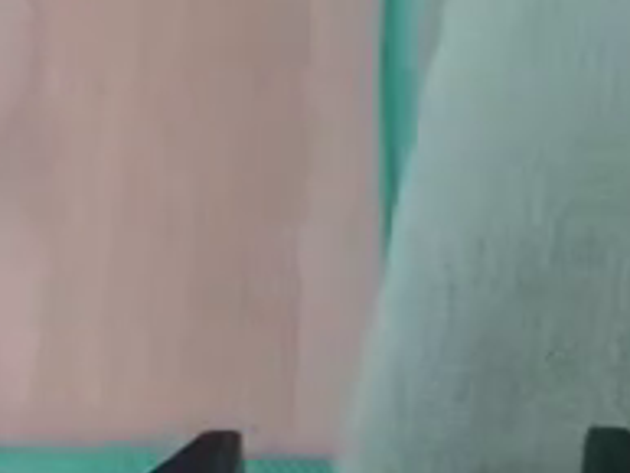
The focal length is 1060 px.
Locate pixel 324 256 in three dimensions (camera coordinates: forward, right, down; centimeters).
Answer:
(17.2, 0.2, 0.3)

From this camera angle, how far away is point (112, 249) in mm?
185

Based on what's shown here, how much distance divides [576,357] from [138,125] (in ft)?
0.295

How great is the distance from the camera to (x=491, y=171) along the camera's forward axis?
0.485 ft

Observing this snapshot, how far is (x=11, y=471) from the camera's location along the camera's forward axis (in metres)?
0.175

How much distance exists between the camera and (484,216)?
0.481ft

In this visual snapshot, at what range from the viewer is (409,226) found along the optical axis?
5.93 inches

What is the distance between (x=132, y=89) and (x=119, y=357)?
4.8 cm

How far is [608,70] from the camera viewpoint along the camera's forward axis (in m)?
0.147

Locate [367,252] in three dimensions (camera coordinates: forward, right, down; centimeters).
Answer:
(17.0, 0.8, 0.3)

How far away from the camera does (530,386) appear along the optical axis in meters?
0.140

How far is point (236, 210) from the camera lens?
17.9 centimetres

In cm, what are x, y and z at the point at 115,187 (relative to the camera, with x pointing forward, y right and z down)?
(18.8, -3.5, -0.8)

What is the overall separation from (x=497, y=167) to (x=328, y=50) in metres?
0.047

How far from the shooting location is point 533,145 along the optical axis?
14.7cm
